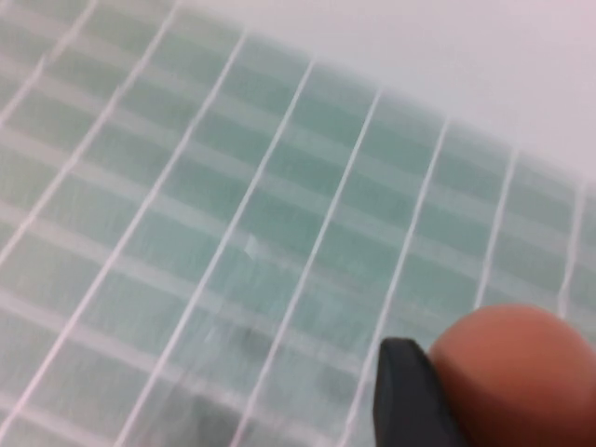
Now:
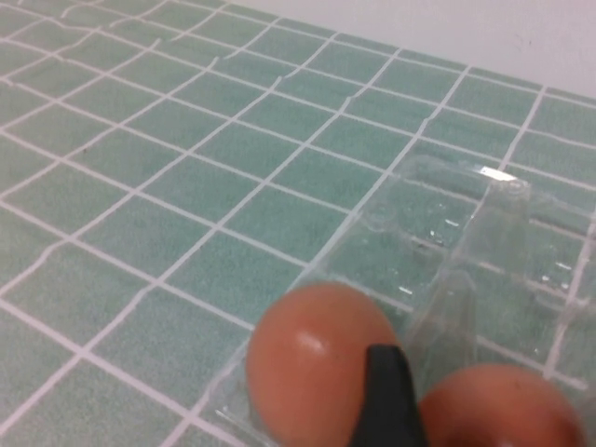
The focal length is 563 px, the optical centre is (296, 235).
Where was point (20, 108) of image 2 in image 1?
out of view
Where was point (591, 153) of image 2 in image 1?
[408, 195]
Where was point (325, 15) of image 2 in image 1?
out of view
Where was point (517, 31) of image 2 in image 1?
[356, 52]
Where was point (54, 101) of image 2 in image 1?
out of view
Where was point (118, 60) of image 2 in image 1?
out of view
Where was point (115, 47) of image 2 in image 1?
out of view
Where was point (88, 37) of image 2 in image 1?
out of view
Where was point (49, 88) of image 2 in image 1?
out of view
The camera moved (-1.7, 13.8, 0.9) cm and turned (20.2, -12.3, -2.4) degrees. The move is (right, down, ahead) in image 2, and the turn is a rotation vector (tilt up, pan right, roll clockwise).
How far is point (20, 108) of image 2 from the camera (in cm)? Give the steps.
Match in image 1: out of view, so can't triangulate
Depth: about 31.6 cm
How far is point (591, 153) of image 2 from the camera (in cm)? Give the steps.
Match in image 1: (408, 195)
Lens distortion: small
Without the rotation = (408, 195) rotated by (-20.2, 12.3, 2.4) degrees = (548, 411)
Parallax in y = 411 - 153 = 258 px
Pixels from centre = 411 - 235 = 176 px
Depth = (focal length * move down - pixels from centre * move ahead) / parallax = (563 * 13.8 - 176 * 0.9) / 258 = (7769.4 - 158.4) / 258 = 7611 / 258 = 29.5 cm
